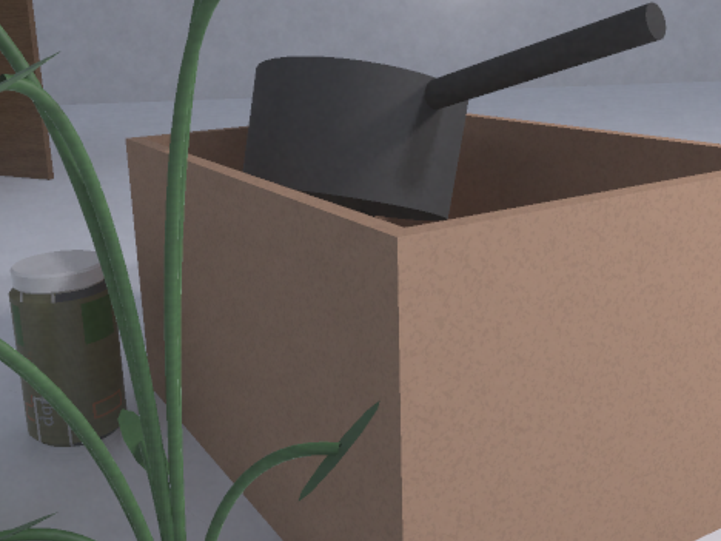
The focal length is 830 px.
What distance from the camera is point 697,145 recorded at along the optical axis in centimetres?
54.9

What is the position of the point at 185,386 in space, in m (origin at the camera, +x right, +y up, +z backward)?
(-0.135, -0.089, -0.640)

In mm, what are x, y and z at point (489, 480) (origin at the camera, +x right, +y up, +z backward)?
(61, -100, -404)

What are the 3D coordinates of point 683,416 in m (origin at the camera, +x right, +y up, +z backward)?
(0.180, -0.081, -0.474)

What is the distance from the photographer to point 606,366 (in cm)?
43.0

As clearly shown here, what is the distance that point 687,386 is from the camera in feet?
1.540

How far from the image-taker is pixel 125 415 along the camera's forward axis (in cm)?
34.5

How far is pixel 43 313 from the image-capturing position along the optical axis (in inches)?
23.43

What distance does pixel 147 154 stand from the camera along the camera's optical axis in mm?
626

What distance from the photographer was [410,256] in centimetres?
34.8

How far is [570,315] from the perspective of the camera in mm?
407

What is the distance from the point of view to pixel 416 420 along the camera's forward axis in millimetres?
371
